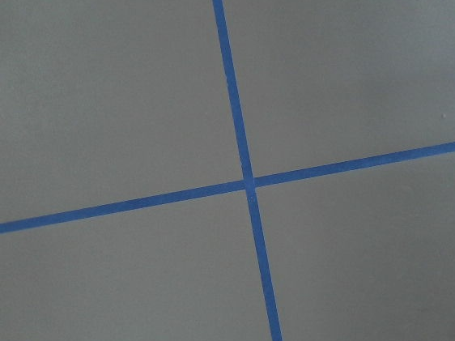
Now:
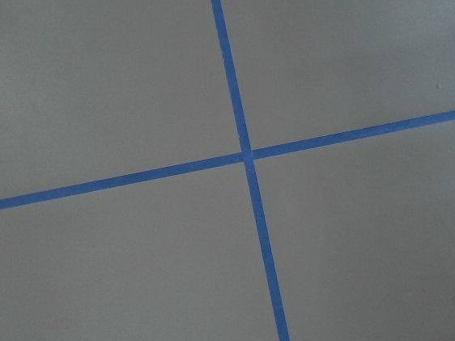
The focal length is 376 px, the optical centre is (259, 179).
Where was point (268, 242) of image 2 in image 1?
[268, 271]
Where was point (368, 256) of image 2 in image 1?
[367, 287]
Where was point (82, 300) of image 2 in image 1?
[81, 325]
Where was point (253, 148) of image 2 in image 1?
[255, 176]
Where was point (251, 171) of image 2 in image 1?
[252, 199]
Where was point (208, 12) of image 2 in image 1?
[211, 34]
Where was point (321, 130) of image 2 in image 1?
[324, 158]
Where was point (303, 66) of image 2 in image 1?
[307, 93]
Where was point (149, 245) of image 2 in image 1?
[149, 272]
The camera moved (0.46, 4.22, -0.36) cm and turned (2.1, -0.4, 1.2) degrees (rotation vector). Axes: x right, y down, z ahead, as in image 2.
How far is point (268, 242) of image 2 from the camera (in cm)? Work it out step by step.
Match in image 1: (268, 271)
Lens distortion: small
Corrected for the turn = (268, 271) rotated by (-2.1, 0.4, -1.2) degrees = (273, 286)
Disparity in y = 286 - 242 = 44 px
Pixels from centre = 286 - 179 = 107 px
Depth = (focal length · move down - pixels from centre · move ahead) / disparity = (376 · 4.22 - 107 · (-0.36)) / 44 = (1586.72 - (-38.52)) / 44 = 1625.24 / 44 = 36.9 cm
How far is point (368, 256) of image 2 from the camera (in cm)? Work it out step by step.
Match in image 1: (367, 287)
Lens distortion: small
Corrected for the turn = (367, 287) rotated by (-2.1, 0.4, -1.2) degrees = (373, 300)
Disparity in y = 300 - 256 = 44 px
Pixels from centre = 300 - 179 = 121 px
Depth = (focal length · move down - pixels from centre · move ahead) / disparity = (376 · 4.22 - 121 · (-0.36)) / 44 = (1586.72 - (-43.56)) / 44 = 1630.28 / 44 = 37.1 cm
